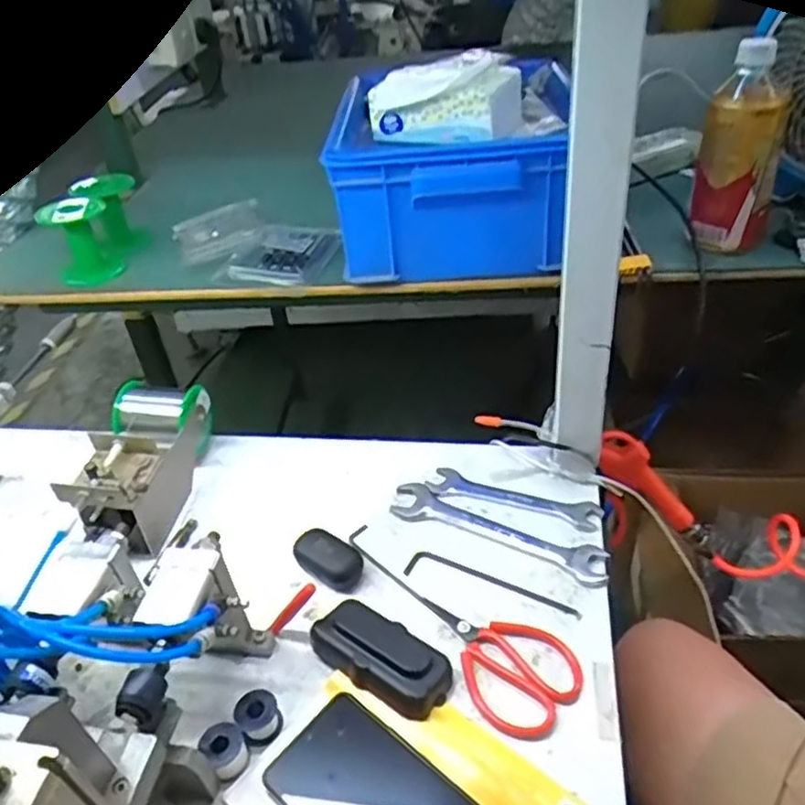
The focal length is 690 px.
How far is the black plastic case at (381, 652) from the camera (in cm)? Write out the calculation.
Edge pixels: (324, 616), (444, 702)
Actual size across the line of sight ≈ 10.9 cm
Size in the image = sqrt((444 - 324)^2 + (702 - 616)^2) = 148 px
Depth = focal length * actual size / size in the image = 690 * 10.9 / 148 = 50.8 cm
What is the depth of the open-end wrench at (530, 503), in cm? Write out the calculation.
Edge pixels: (425, 481), (596, 524)
Actual size across the line of sight ≈ 16.0 cm
Size in the image = sqrt((596 - 425)^2 + (524 - 481)^2) = 176 px
Depth = focal length * actual size / size in the image = 690 * 16.0 / 176 = 62.7 cm
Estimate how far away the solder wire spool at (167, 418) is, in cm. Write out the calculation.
Edge pixels: (110, 419), (211, 419)
Actual size across the line of sight ≈ 10.3 cm
Size in the image = 211 - 110 = 101 px
Depth = focal length * actual size / size in the image = 690 * 10.3 / 101 = 70.4 cm
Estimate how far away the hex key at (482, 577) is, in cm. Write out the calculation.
Edge pixels: (403, 569), (581, 614)
Actual size across the line of sight ≈ 14.9 cm
Size in the image = sqrt((581 - 403)^2 + (614 - 569)^2) = 184 px
Depth = focal length * actual size / size in the image = 690 * 14.9 / 184 = 55.9 cm
